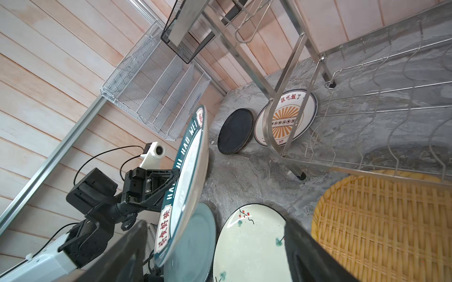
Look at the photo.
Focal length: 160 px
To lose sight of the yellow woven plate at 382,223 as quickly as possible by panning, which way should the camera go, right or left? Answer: left
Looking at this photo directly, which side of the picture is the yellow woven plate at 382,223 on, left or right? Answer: right
